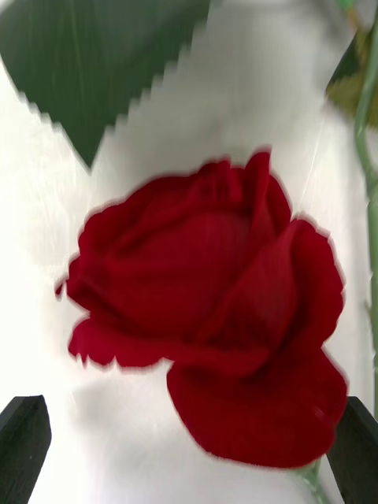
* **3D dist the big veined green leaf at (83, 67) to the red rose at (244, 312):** 7.0 cm.
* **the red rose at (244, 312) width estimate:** 7.2 cm.
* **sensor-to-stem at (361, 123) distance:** 12.7 cm.
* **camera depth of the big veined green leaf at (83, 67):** 7.3 cm.
